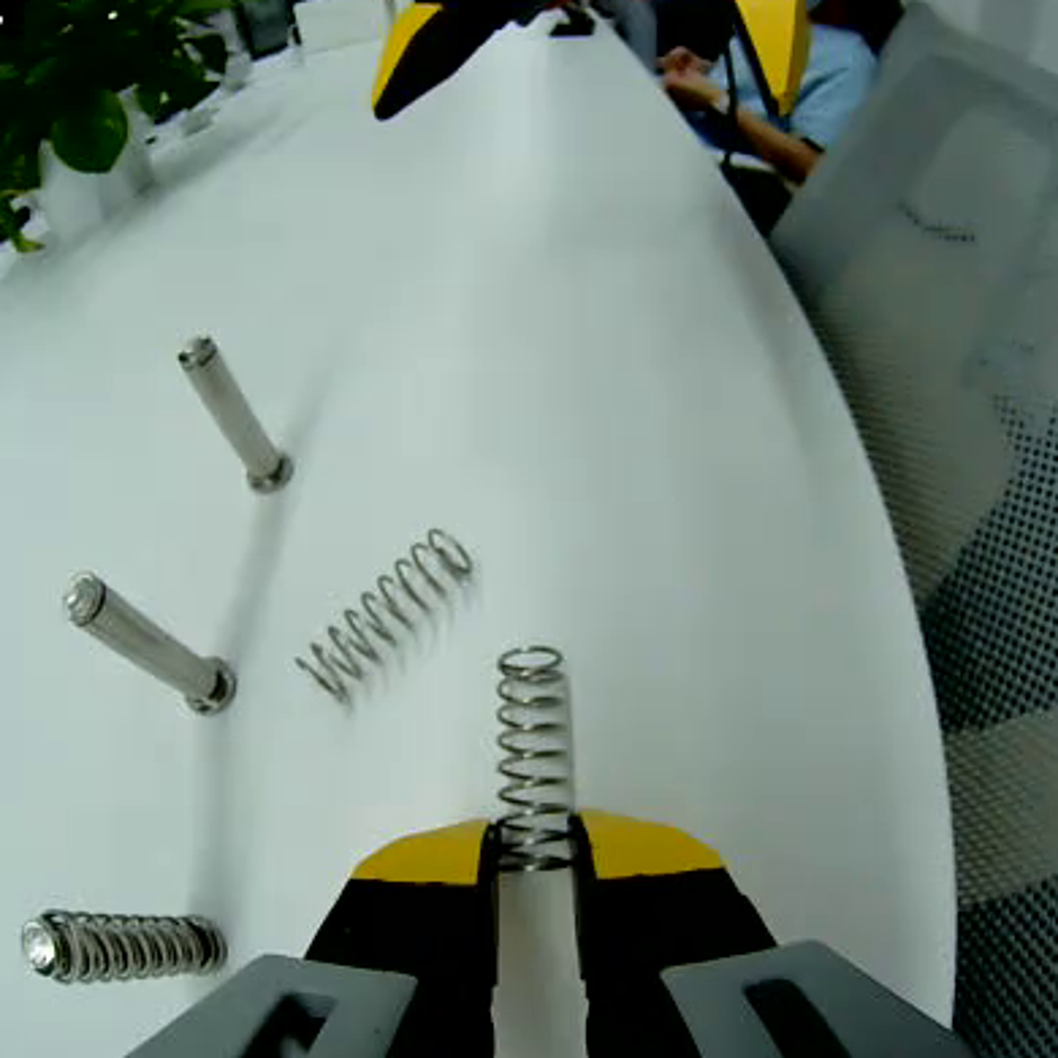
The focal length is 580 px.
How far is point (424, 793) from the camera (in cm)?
13.0
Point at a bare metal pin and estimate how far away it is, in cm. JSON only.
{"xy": [269, 465], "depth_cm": 18.0}
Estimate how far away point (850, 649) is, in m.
0.139
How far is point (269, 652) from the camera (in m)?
0.153
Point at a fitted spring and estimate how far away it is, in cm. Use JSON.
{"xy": [535, 736], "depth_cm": 13.5}
